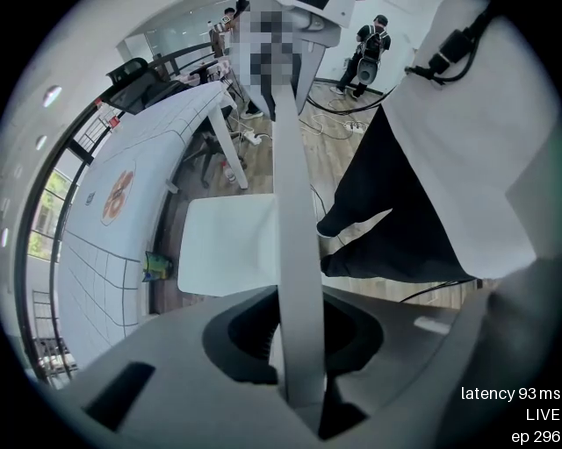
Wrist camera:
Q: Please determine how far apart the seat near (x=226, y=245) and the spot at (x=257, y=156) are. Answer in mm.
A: It comes to 1020 millimeters.
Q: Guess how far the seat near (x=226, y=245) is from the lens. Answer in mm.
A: That's 456 millimeters.
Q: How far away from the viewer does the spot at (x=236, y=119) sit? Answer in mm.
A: Its depth is about 1402 millimeters.
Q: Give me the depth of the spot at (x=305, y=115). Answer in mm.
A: Its depth is about 1423 millimeters.
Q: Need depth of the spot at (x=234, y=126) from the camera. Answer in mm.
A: The depth is 1349 millimeters.
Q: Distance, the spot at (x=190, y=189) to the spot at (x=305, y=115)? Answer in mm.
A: 1614 millimeters
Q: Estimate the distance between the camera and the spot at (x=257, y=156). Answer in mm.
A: Maybe 1177 millimeters.
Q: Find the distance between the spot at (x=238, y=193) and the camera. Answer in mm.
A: The depth is 1048 millimeters.
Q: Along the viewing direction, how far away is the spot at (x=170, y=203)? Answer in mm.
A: The camera is 1030 millimeters from the spot at (x=170, y=203).
